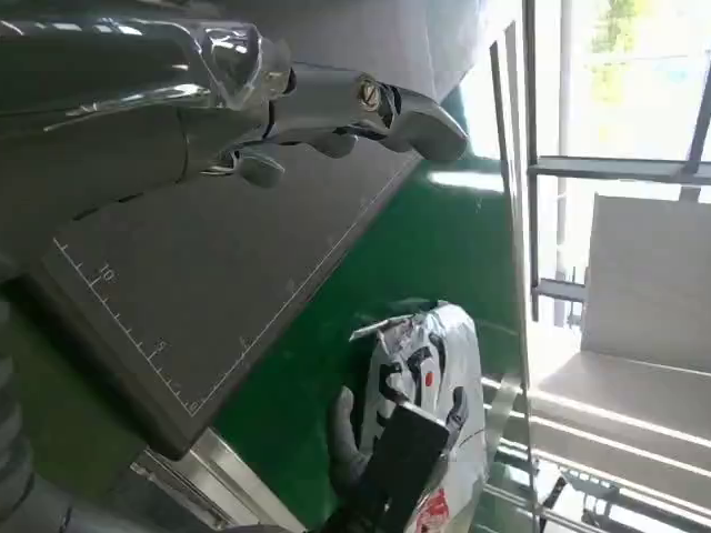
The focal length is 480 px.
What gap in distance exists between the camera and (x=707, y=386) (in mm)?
3278

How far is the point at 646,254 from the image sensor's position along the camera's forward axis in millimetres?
2941

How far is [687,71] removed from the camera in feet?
7.655

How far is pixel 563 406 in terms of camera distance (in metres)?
3.705

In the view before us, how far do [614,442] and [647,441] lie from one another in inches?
8.17

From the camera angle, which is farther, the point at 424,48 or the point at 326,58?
the point at 424,48

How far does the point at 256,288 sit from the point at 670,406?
398.8 centimetres

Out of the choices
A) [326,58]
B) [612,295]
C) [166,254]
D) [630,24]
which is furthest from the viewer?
[612,295]

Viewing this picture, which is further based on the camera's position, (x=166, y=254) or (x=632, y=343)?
(x=632, y=343)

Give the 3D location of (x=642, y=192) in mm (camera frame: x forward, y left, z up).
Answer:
(2774, -1672, 430)

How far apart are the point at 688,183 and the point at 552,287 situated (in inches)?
53.60

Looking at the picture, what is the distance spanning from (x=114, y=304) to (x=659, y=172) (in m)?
3.139

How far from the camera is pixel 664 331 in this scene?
3.224m

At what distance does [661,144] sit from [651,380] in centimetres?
176.5

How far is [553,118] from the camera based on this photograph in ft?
9.822

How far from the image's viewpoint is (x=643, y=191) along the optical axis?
2768mm

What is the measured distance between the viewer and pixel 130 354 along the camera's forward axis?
0.194m

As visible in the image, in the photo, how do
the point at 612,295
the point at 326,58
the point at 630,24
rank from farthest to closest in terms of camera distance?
1. the point at 612,295
2. the point at 630,24
3. the point at 326,58

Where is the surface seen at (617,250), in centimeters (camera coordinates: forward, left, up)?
(304.0, -166.8, 10.2)

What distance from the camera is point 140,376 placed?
0.200 metres

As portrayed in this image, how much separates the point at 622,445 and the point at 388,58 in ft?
12.953

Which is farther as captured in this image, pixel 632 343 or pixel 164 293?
pixel 632 343

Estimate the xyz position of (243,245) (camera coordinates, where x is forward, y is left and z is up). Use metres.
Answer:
(0.238, 0.056, 0.010)
